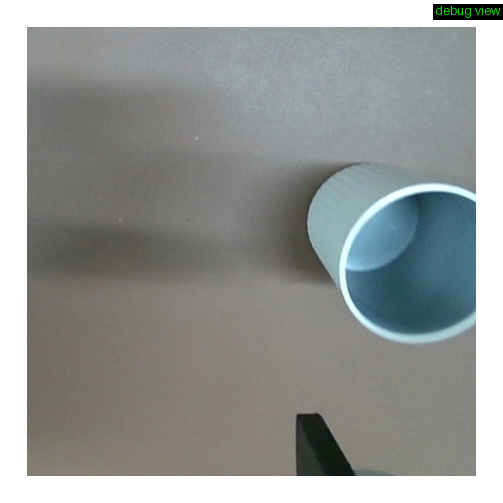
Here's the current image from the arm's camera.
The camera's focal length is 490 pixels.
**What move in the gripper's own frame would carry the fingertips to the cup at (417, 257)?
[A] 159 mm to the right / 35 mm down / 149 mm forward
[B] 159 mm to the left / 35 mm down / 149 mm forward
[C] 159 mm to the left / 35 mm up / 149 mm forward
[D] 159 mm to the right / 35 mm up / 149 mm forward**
D

